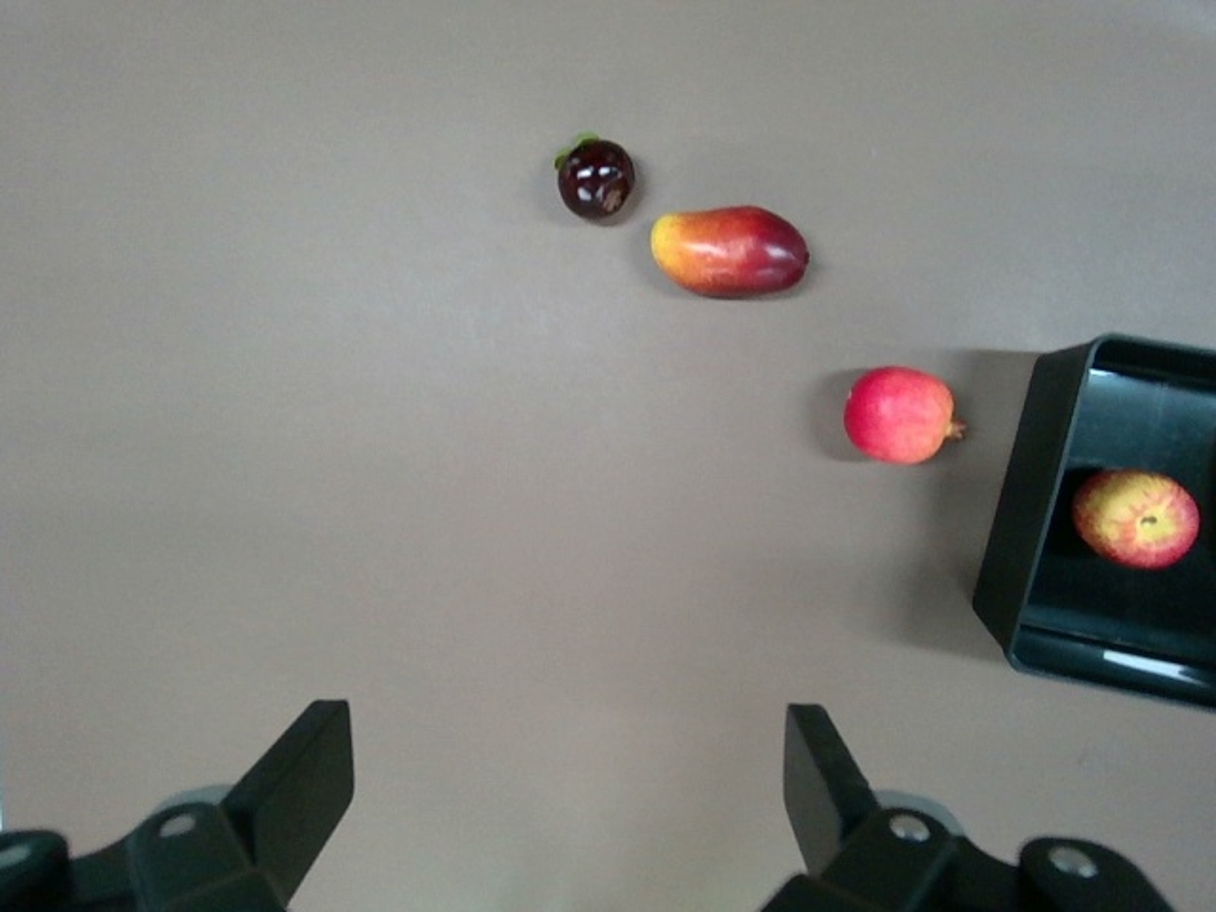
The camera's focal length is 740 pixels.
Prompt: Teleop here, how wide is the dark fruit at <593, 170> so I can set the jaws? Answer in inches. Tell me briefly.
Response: Somewhere near 2.4 inches.

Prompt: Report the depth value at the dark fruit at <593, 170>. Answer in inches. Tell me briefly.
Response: The dark fruit at <593, 170> sits about 22.1 inches away.

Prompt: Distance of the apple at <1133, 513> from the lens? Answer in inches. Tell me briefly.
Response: Looks like 20.9 inches.

